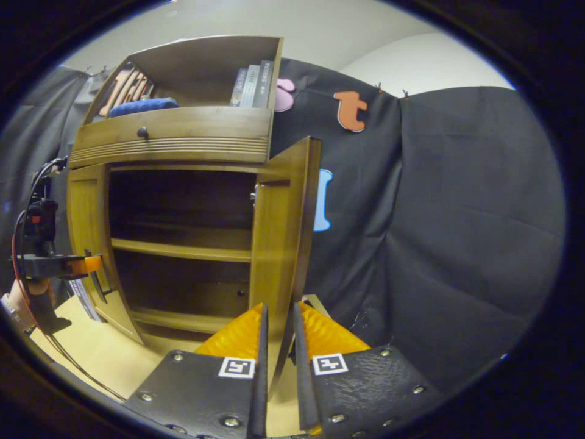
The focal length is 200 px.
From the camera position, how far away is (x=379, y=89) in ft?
2.696

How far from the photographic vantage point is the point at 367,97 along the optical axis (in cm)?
81.9

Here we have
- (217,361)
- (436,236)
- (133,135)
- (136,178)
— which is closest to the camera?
(217,361)

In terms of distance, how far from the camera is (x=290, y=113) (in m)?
0.760

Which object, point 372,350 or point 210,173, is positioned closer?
point 372,350

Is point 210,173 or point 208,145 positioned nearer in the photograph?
point 208,145

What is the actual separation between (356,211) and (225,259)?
0.687 metres

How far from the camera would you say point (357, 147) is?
845 mm

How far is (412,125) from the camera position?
2.540 ft

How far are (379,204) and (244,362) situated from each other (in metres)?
0.993

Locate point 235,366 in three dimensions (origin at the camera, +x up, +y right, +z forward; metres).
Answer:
(-0.069, -0.022, 0.057)

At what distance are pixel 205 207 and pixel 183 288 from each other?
370 millimetres

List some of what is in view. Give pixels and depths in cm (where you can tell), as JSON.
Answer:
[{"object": "pale tabletop", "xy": [105, 360]}, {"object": "wooden double-door shoe cabinet", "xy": [177, 152], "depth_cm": 31.3}]

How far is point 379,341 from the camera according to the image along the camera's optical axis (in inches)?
33.94

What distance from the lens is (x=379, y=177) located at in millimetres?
876

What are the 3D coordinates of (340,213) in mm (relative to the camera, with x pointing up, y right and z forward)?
(34, 221, 883)

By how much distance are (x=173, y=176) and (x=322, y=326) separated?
701 millimetres

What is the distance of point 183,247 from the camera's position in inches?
16.10
